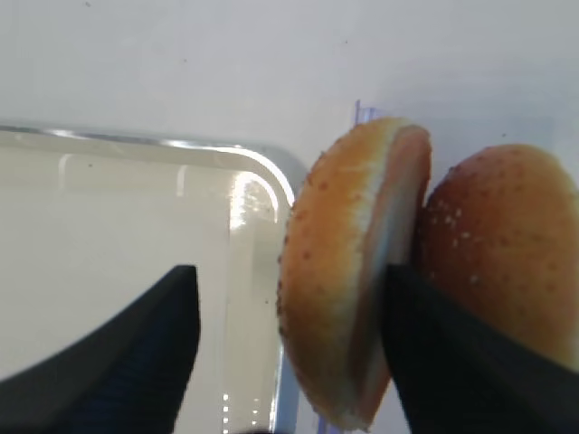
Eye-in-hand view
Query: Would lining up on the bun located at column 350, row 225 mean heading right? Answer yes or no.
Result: Yes
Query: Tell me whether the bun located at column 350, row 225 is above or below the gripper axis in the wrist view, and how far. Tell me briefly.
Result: Offset is 1.0 in up.
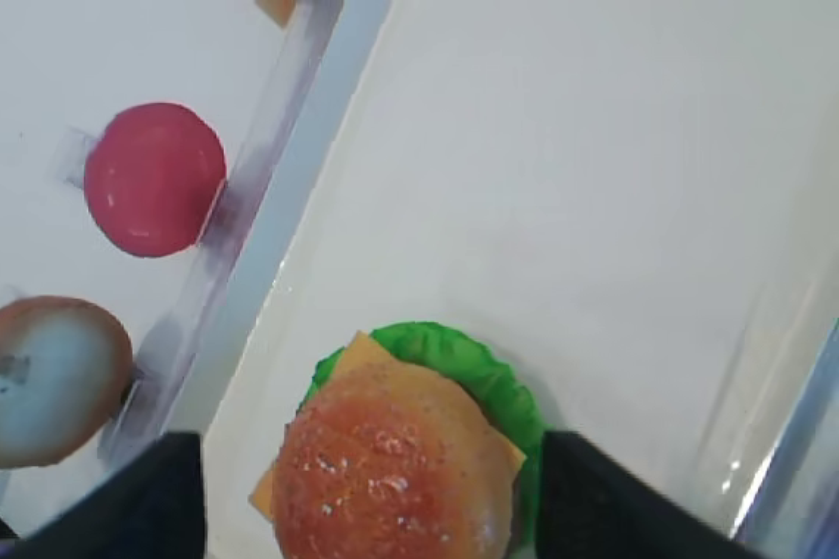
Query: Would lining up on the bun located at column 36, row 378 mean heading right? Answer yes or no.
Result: No
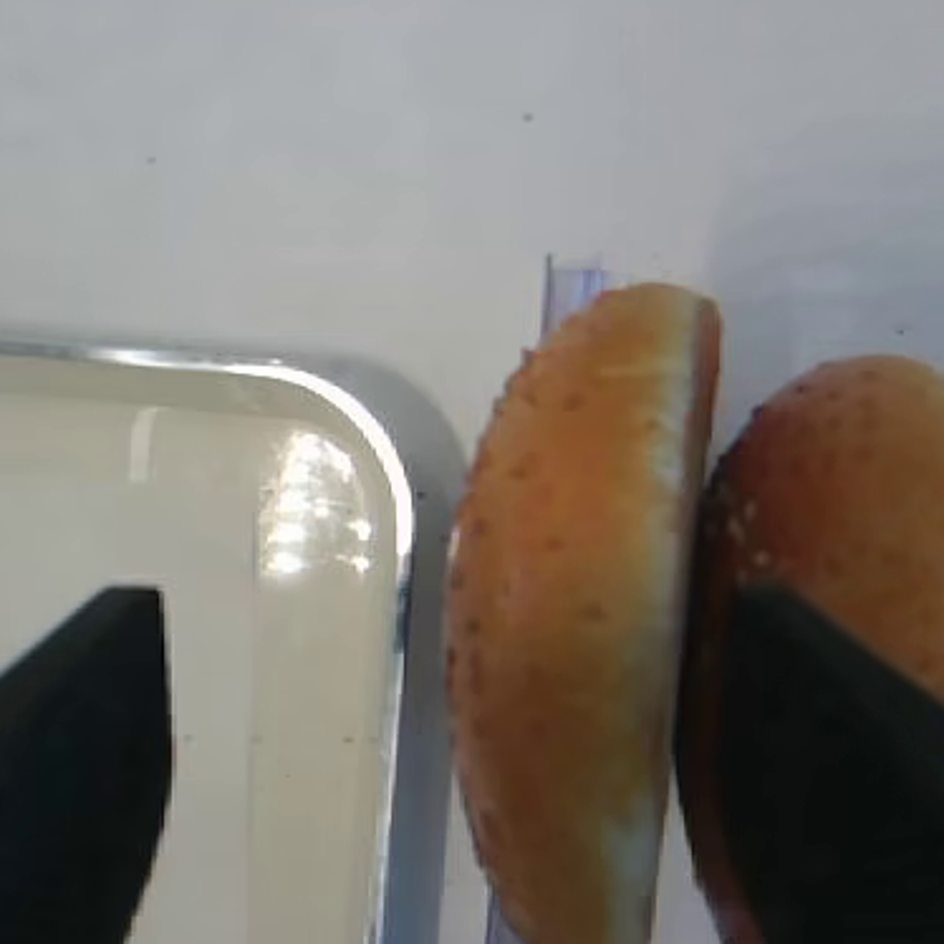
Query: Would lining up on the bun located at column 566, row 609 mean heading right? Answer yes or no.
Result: Yes
